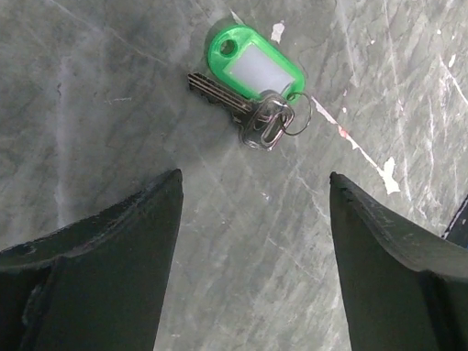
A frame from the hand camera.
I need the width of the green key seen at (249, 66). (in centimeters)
2.2 centimeters
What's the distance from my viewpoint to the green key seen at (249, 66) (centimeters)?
15.2 centimeters
